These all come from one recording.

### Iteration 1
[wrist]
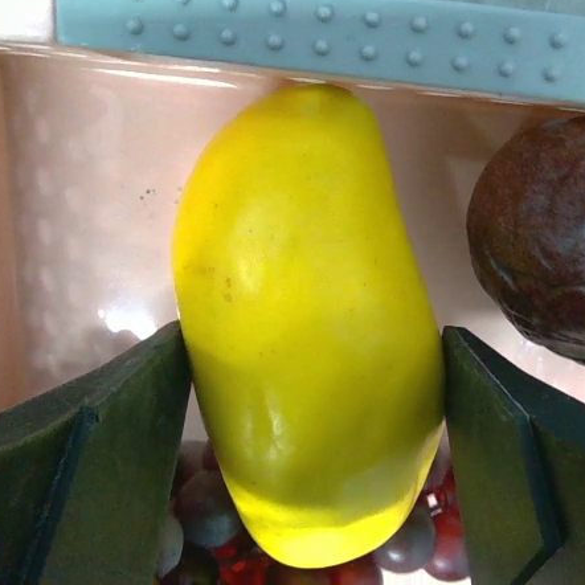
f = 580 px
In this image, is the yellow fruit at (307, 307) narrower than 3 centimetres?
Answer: no
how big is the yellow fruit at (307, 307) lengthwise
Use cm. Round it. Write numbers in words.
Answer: eleven centimetres

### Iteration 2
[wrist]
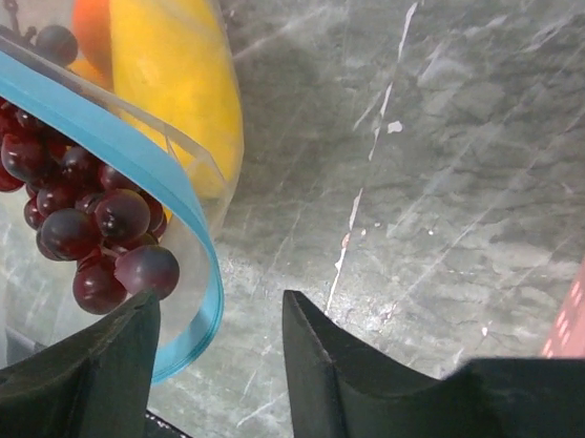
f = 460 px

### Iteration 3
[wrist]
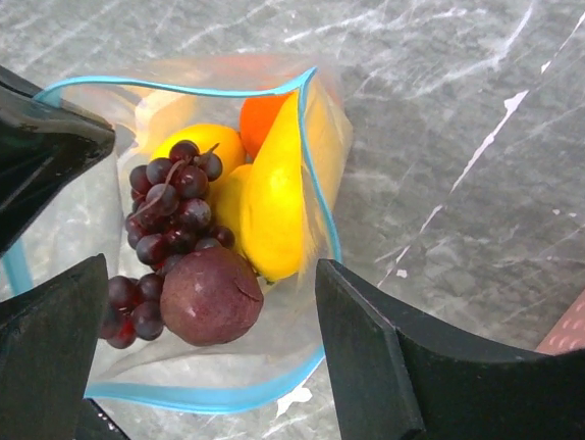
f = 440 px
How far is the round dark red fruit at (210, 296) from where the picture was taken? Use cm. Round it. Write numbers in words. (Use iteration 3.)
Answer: twenty-four centimetres
